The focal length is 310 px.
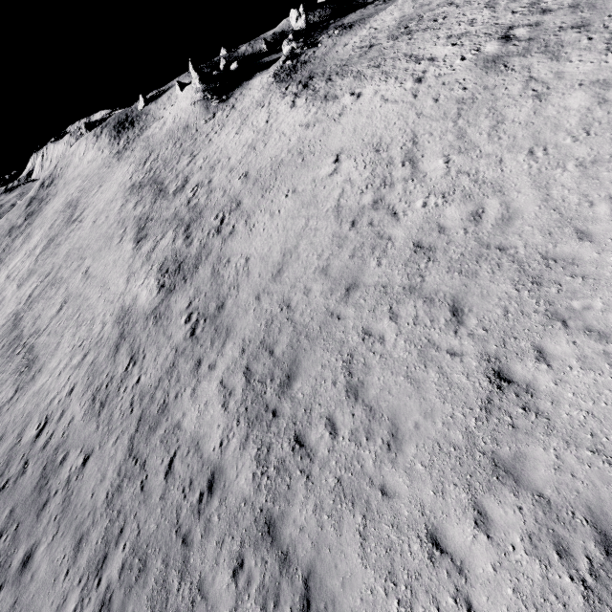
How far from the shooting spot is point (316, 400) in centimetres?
974

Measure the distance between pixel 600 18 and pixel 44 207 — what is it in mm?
77358

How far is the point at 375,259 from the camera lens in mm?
12523

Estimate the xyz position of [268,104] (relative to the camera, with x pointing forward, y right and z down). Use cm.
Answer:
(3225, -398, -2121)

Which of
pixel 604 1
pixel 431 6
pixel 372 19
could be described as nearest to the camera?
pixel 604 1

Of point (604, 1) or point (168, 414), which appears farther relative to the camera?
point (604, 1)

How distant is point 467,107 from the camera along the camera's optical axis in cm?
1528

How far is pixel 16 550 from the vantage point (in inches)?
422

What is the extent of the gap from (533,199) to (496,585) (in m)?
10.9

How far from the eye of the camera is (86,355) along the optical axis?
17797 millimetres

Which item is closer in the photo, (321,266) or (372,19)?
(321,266)

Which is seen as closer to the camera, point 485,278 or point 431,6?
point 485,278

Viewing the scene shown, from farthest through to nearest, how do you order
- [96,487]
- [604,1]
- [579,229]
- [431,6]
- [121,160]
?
[121,160] → [431,6] → [604,1] → [96,487] → [579,229]

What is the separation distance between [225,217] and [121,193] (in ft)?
84.4

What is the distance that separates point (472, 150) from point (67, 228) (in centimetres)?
4807

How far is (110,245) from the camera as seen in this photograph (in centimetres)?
2789

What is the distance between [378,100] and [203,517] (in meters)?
24.3

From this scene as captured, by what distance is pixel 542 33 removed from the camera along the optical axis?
15.3 meters

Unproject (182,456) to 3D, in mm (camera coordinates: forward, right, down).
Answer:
(10508, -4252, 5172)

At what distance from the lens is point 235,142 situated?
96.8 ft

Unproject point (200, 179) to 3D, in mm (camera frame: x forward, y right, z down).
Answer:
(27484, -9491, -11380)

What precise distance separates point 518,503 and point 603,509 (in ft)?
4.34

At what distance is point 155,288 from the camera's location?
62.6ft
